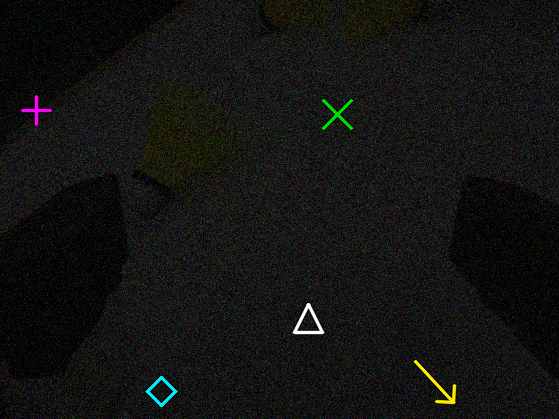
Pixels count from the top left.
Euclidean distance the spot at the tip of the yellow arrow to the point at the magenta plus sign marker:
189.8 centimeters
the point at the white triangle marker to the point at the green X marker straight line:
15.6 centimeters
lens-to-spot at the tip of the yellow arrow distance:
13.1 centimeters
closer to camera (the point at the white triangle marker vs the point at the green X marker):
the point at the white triangle marker
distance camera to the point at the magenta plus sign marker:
158.6 centimeters
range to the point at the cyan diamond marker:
16.1 centimeters
